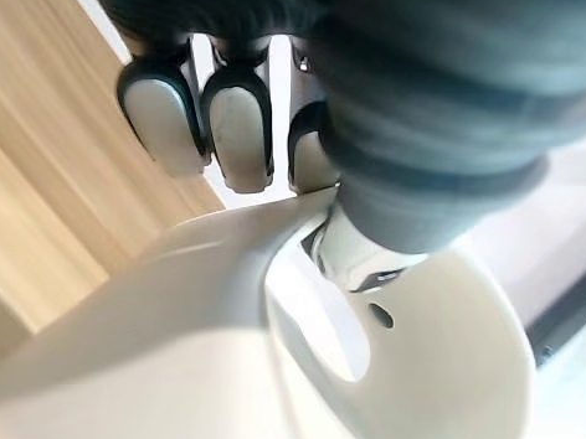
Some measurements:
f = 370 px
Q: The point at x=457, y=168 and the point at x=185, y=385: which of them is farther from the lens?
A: Probably the point at x=185, y=385.
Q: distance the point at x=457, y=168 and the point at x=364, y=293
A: Straight line: 7.0cm.
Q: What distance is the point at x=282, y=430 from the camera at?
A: It's about 9.6cm away.
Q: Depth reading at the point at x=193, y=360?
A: Maybe 9.7cm.
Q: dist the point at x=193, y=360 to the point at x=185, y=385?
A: Just about 0.7cm.
